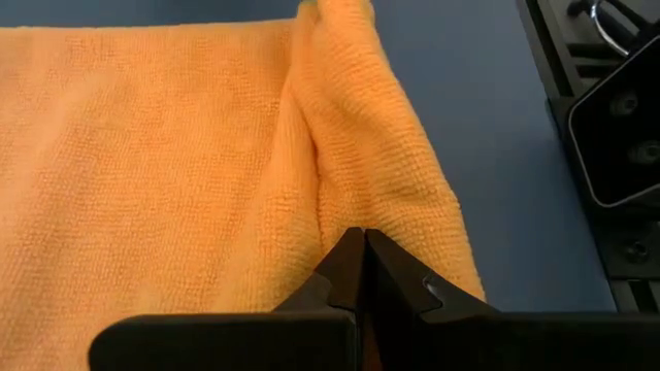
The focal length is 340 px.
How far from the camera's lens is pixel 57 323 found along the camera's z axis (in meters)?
0.10

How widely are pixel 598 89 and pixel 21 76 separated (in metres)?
0.22

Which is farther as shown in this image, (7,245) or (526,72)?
(526,72)

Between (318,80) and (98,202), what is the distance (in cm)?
9.1

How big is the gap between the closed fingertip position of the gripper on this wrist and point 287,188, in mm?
32

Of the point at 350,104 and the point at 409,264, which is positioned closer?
the point at 409,264

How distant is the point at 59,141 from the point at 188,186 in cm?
5.0

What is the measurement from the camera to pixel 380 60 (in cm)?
11.5

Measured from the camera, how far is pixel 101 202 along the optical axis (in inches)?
4.69

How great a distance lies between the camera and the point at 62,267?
11.0 centimetres

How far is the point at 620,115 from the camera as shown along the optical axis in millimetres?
117

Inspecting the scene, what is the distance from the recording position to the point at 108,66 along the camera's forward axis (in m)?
0.14

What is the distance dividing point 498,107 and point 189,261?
5.55 inches

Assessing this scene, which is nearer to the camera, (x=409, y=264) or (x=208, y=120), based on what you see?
(x=409, y=264)

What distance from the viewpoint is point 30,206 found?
0.11m

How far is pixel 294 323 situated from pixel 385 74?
96 millimetres

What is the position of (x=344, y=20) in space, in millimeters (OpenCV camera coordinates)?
(4, -61, 120)

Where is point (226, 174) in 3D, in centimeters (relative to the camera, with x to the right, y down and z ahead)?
(-4.0, -0.5, 12.6)

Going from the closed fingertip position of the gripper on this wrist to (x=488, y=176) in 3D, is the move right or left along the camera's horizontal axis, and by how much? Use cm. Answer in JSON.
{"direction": "right", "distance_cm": 5.3}

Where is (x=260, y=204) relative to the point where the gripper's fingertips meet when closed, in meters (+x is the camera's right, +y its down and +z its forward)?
(-0.035, -0.014, 0.005)

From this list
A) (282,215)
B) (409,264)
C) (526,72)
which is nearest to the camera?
(409,264)

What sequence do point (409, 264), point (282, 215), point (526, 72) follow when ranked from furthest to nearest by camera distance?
1. point (526, 72)
2. point (282, 215)
3. point (409, 264)

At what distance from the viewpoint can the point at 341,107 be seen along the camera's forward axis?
116 millimetres

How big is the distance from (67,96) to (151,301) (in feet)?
0.29

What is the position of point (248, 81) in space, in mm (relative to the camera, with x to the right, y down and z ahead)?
(-36, -45, 140)

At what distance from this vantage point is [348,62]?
0.375ft

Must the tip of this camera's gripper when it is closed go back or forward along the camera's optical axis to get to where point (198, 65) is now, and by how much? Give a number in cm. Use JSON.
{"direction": "forward", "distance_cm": 3.2}
